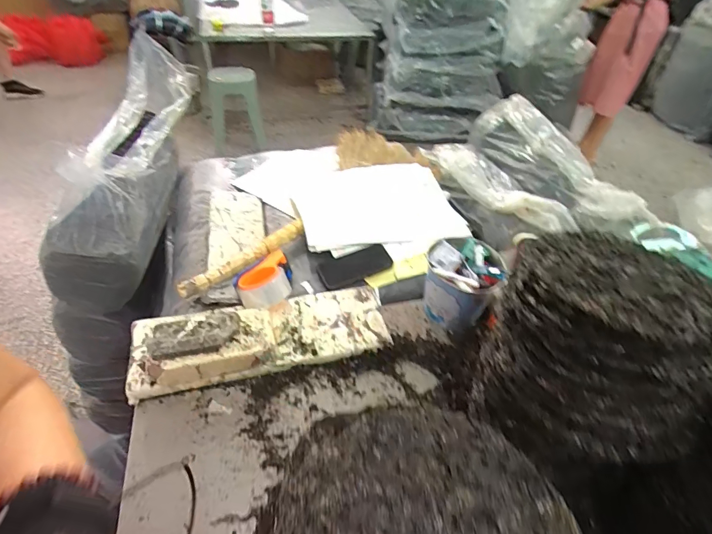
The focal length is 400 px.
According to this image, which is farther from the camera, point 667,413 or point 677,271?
point 677,271

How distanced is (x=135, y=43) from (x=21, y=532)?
4.671 ft

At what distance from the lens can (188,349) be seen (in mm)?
662

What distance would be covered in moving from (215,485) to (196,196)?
777mm

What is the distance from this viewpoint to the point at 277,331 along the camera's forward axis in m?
0.79

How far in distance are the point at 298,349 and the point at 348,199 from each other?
23.58 inches

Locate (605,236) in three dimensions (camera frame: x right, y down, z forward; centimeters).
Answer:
(30.6, -3.8, 49.6)

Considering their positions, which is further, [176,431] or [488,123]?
[488,123]

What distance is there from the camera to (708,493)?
437 millimetres

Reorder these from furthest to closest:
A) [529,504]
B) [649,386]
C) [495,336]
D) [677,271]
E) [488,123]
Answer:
1. [488,123]
2. [495,336]
3. [677,271]
4. [649,386]
5. [529,504]

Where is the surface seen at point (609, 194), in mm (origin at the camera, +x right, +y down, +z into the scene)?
(616, -176, 981)

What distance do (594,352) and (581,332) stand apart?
0.02 meters

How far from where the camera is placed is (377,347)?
0.77 metres

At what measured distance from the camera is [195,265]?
94.4cm

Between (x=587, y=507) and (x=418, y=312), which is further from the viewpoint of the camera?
(x=418, y=312)

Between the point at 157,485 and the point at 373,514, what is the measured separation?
0.45m

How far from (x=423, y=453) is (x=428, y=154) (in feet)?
3.84

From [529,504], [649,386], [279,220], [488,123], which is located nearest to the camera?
[529,504]

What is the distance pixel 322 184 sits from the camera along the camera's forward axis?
47.86 inches

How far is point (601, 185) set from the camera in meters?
1.03

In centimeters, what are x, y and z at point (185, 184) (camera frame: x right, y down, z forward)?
(-51.1, -24.7, 121.3)

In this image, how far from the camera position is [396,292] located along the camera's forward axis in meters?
0.92

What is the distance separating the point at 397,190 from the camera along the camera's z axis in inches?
46.03
